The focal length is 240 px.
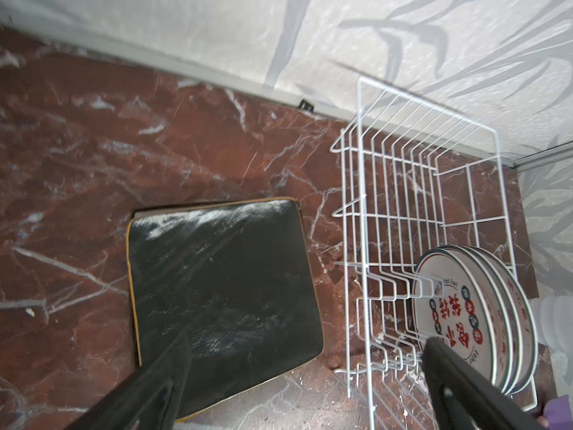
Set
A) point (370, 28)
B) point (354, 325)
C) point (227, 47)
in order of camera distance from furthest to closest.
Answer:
point (354, 325), point (227, 47), point (370, 28)

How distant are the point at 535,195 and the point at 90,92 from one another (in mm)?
1067

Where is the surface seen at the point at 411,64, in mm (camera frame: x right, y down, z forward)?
(206, -231, 380)

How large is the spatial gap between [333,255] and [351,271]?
0.143 feet

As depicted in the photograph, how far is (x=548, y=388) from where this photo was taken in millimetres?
546

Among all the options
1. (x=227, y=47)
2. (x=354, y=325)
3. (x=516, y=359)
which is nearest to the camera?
(x=516, y=359)

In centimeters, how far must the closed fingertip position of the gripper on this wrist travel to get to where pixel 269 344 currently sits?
22.9

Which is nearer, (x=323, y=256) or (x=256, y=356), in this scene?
(x=256, y=356)

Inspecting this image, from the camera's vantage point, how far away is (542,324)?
51.2 cm

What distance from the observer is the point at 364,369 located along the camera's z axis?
36.1 cm

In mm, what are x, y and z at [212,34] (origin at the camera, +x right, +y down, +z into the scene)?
(-101, -233, 343)

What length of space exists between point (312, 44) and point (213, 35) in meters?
0.139

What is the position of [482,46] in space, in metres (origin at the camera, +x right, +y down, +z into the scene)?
(0.301, -0.241, 0.345)

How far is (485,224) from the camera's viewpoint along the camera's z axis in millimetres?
564

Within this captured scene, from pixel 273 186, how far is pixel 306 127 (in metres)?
0.123

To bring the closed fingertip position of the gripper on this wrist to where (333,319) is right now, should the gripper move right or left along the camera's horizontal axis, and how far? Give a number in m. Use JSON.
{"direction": "right", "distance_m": 0.070}

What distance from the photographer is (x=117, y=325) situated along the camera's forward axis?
286 millimetres

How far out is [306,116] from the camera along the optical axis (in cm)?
42.6

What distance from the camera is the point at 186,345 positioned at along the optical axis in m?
0.097

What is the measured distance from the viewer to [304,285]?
0.325 metres

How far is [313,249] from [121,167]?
27.8cm

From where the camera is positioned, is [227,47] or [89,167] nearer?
[89,167]

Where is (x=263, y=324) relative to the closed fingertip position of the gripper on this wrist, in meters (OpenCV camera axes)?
(-0.034, 0.076, 0.207)

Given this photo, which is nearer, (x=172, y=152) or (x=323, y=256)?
(x=172, y=152)

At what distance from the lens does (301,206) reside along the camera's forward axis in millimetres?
392

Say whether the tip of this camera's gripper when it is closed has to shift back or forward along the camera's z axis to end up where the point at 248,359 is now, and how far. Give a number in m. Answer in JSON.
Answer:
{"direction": "forward", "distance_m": 0.195}

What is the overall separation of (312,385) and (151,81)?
0.461m
